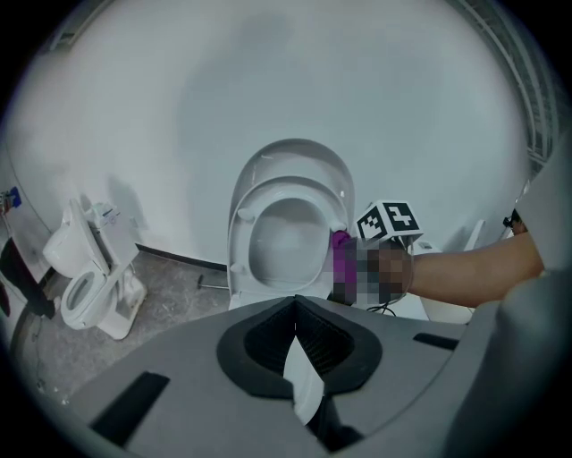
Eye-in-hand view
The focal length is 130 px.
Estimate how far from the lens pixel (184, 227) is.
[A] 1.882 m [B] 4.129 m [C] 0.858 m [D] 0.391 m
[C]
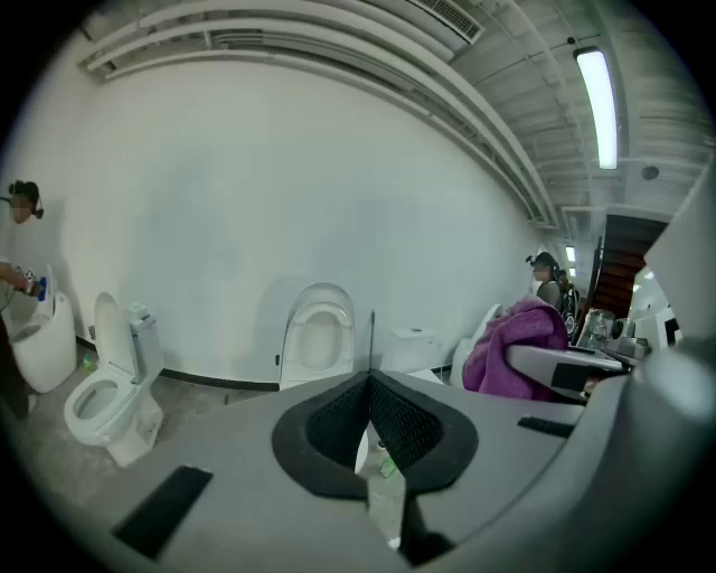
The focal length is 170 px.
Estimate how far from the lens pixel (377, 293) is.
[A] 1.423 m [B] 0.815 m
[A]
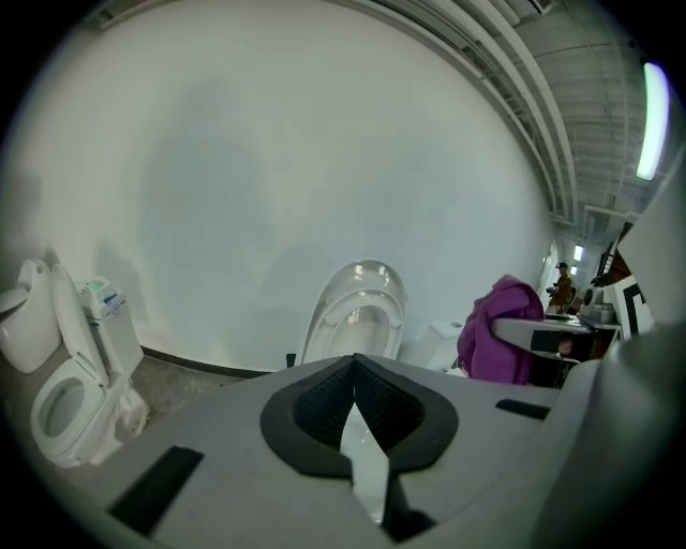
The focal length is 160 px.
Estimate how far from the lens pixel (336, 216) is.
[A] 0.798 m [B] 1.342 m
[A]
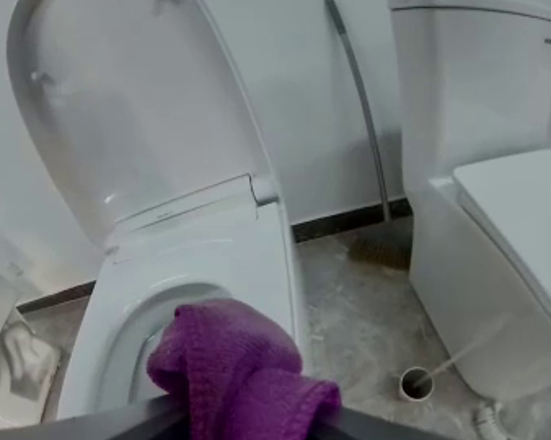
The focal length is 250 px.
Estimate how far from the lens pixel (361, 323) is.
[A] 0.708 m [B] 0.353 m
[A]
